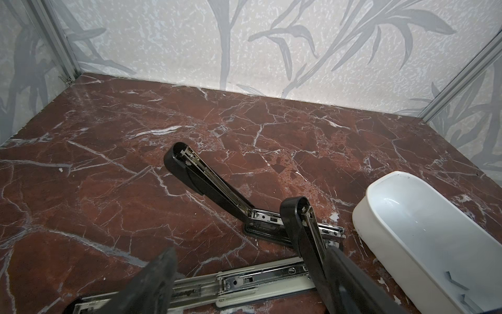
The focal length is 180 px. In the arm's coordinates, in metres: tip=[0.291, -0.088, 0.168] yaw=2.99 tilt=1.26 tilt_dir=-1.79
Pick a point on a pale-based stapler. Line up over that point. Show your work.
Pale-based stapler: pixel (244, 288)
Where the gripper would land: (220, 305)
Error right in the image ≈ 0.024 m
Error up in the image ≈ 0.012 m
Image right, in the arm's axes = (cos(yaw), sin(yaw)) = (cos(2.99), sin(2.99)) = (-0.989, 0.151)
Image up, in the arm's axes = (-sin(yaw), cos(yaw)) = (-0.151, -0.989)
Move = error right × image right + error up × image up = 0.024 × (-0.989, 0.151) + 0.012 × (-0.151, -0.989) = (-0.026, -0.008) m
Target = tip + move = (0.291, -0.088) + (-0.026, -0.008) = (0.265, -0.096) m
Distance to move = √((-0.026)² + (-0.008)²) = 0.027 m
Lined up before the move (within 0.02 m)? 0.027 ≥ 0.02, so no
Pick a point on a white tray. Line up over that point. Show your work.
White tray: pixel (380, 206)
Where the gripper would land: (220, 305)
Error right in the image ≈ 0.302 m
Error up in the image ≈ 0.148 m
Image right, in the arm's axes = (cos(yaw), sin(yaw)) = (cos(2.99), sin(2.99)) = (-0.989, 0.151)
Image up, in the arm's axes = (-sin(yaw), cos(yaw)) = (-0.151, -0.989)
Move = error right × image right + error up × image up = 0.302 × (-0.989, 0.151) + 0.148 × (-0.151, -0.989) = (-0.321, -0.101) m
Target = tip + move = (0.291, -0.088) + (-0.321, -0.101) = (-0.030, -0.189) m
Distance to move = √((-0.321)² + (-0.101)²) = 0.337 m
Lined up before the move (within 0.02 m)? 0.337 ≥ 0.02, so no
